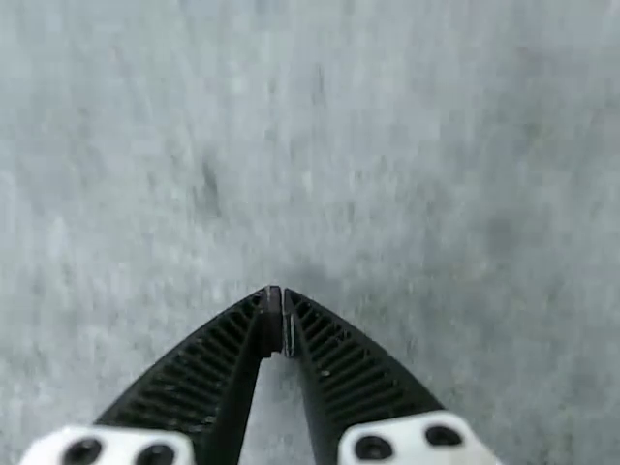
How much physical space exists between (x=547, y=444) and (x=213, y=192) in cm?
14.0

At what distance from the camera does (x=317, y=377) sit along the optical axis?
9.4cm

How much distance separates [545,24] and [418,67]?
4.6cm

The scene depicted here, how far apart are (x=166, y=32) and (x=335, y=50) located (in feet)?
0.206

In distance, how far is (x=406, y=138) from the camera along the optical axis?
15.4 cm

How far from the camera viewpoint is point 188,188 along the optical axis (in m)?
0.158

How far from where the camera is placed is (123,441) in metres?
0.073

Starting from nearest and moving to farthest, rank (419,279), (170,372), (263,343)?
(170,372), (263,343), (419,279)

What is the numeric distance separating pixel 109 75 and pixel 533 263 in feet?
0.538

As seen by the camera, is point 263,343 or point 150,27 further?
point 150,27

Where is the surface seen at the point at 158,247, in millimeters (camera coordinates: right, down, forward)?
(-50, 7, 157)

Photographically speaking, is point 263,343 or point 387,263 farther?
point 387,263

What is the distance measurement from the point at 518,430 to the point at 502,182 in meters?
0.082

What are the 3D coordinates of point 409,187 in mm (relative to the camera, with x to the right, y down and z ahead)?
(39, -14, 153)

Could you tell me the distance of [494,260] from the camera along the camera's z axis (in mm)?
149

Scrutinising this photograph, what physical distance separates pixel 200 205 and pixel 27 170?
6.6 centimetres

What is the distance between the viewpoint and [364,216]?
153 mm

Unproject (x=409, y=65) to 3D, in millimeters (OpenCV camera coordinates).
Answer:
(39, -57, 156)

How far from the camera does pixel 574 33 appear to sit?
15.3 centimetres

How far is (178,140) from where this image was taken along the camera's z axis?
0.523 ft

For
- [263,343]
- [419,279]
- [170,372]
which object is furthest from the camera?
[419,279]

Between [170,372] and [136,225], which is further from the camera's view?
[136,225]

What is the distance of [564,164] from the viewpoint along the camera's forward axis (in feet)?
0.492
